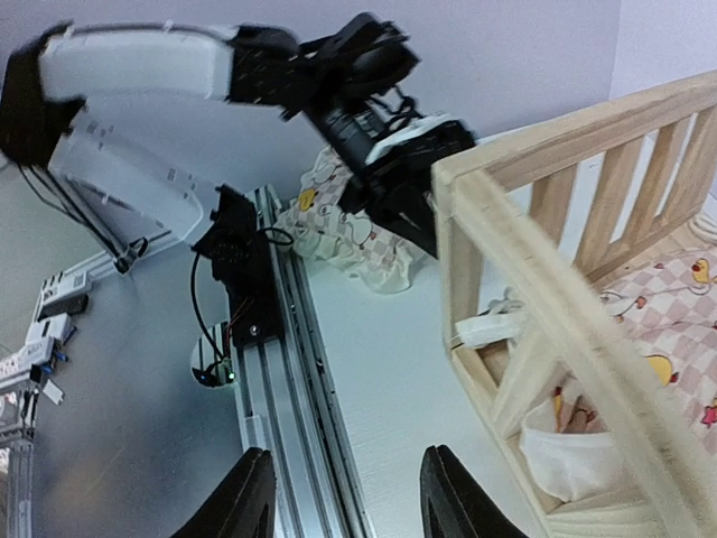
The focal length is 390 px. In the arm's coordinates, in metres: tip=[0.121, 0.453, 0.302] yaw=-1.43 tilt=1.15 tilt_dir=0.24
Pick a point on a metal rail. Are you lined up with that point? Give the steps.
Metal rail: at (291, 370)
Spot straight below the gripper: (414, 511)
Offset right in the picture ≈ -0.134 m
Offset up in the picture ≈ 0.172 m
Picture right, in the arm's axes = (cos(yaw), sin(yaw)) = (cos(-1.43), sin(-1.43)) = (0.140, -0.990)
Picture up, in the arm's axes = (-sin(yaw), cos(yaw)) = (0.990, 0.140)
Move = offset right · picture right + offset up · picture up = -0.134 · (0.140, -0.990) + 0.172 · (0.990, 0.140) = (0.152, 0.157) m
Goal = tip + move = (0.121, 0.453) + (0.152, 0.157) = (0.273, 0.610) m
Length of the move = √(0.152² + 0.157²) = 0.219 m
Lined up (within 0.02 m)? 0.219 ≥ 0.02, so no
